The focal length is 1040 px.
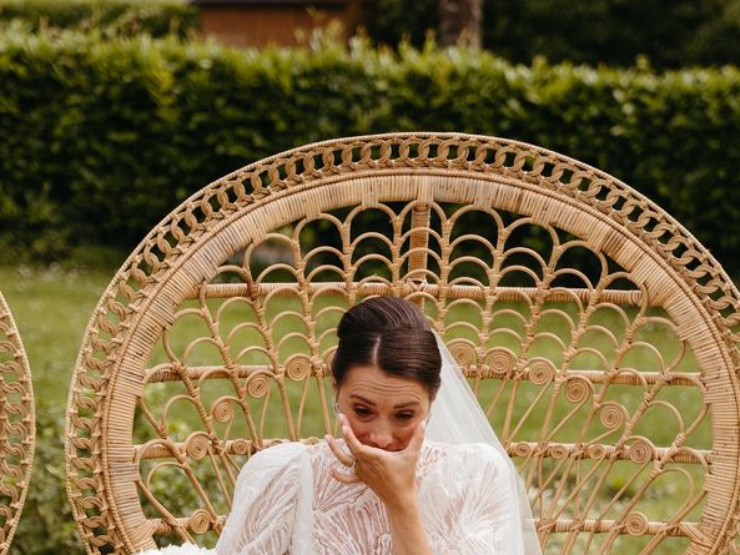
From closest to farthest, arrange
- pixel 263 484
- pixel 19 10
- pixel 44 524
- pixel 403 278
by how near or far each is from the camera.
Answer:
pixel 263 484, pixel 403 278, pixel 44 524, pixel 19 10

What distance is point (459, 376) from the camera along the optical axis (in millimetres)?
2439

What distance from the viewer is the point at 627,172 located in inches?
284

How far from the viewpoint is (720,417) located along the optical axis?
236cm

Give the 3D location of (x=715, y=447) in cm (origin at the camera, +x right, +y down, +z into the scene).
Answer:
(79, 39, 237)

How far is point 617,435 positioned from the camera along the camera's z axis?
5150mm

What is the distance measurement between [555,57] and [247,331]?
291 inches

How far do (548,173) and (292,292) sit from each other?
15.1 feet

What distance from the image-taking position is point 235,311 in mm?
6679

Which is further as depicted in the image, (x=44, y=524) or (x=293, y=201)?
(x=44, y=524)

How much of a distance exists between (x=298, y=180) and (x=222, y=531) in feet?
2.72

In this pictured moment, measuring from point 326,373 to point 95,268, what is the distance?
549 cm

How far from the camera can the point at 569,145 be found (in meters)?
7.12

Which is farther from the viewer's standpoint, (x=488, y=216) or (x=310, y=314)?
(x=488, y=216)

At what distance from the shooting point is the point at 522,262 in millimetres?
7138

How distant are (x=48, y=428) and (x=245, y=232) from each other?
158 centimetres

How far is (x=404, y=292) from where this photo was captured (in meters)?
2.57

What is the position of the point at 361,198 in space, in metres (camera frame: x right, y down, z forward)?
(-0.02, -0.19, 2.49)

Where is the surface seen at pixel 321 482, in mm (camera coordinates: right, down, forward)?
(-106, 445, 2258)

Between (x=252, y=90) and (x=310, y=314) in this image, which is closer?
(x=310, y=314)

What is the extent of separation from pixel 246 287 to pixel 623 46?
1117 cm

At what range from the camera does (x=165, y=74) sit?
737 cm

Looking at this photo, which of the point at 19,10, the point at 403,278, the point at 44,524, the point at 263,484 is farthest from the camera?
the point at 19,10
